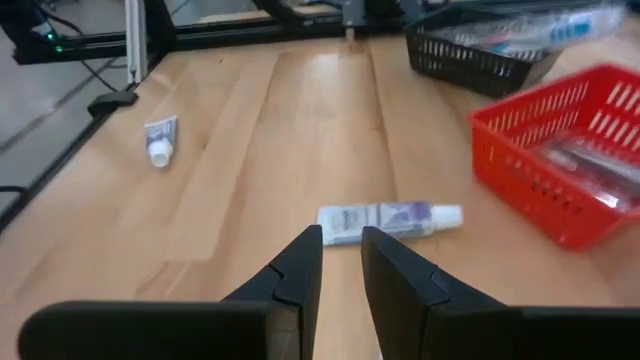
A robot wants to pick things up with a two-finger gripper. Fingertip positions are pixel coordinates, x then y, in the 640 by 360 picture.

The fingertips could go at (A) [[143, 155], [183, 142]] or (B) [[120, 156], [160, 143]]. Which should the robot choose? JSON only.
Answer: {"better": "A", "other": "finger_hits_object"}

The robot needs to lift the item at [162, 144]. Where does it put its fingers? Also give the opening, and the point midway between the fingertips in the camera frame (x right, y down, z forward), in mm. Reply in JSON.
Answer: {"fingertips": [[138, 149], [185, 136]], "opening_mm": 48, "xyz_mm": [-161, -40, 336]}

